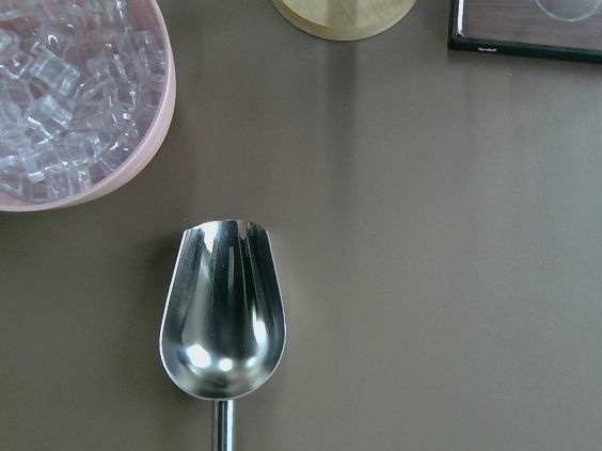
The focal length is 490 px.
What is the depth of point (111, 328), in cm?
41.9
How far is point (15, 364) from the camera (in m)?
0.41
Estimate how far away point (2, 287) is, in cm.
41.8
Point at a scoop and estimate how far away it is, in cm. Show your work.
Pixel: (221, 340)
Endpoints: (163, 365), (276, 365)
Apparent size = 276 - 163 = 113 px
True size ≈ 8.6 cm
Depth = focal length · true size / apparent size = 490 · 8.6 / 113 = 37.3 cm
